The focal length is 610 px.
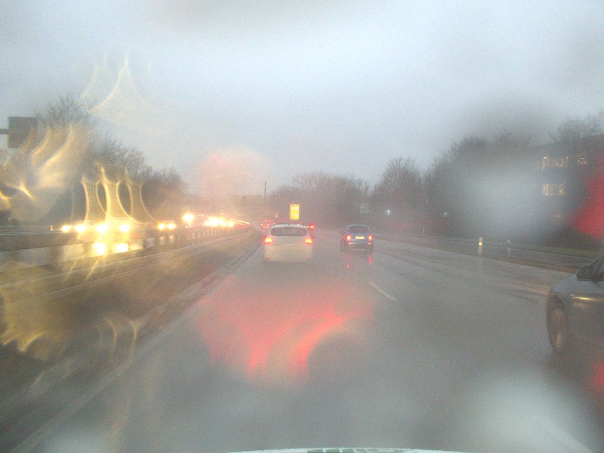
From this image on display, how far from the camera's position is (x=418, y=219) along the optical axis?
6271cm

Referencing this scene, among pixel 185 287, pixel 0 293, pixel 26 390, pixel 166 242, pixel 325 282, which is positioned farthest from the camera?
pixel 325 282

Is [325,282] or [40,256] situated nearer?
[40,256]

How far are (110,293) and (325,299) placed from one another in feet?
29.5

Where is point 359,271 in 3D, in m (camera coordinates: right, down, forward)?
(3.13, 2.30, 32.81)

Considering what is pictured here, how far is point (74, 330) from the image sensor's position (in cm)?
832

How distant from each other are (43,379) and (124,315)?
353cm

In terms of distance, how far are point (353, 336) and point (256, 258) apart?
1117 centimetres

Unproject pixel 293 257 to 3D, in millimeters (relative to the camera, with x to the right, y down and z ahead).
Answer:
(-263, 939, 19394)

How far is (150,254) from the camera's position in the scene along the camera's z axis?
46.8ft

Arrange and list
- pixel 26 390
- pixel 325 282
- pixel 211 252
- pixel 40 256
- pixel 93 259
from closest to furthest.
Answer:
pixel 26 390, pixel 40 256, pixel 93 259, pixel 325 282, pixel 211 252

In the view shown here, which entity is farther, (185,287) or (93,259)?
(185,287)

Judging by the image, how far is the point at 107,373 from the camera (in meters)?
6.45

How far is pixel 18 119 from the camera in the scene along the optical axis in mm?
38450

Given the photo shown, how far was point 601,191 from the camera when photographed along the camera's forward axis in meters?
48.9

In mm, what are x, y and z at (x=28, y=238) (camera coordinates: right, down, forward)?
(-3232, 137, 7332)

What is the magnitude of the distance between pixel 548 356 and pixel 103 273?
21.6 feet

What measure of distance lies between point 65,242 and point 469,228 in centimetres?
2676

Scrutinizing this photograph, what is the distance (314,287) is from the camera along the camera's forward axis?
63.7 ft

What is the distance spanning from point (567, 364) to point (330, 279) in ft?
42.1

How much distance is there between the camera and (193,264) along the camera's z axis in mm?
20539

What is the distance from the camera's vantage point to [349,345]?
25.5 feet

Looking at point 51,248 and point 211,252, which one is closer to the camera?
point 51,248
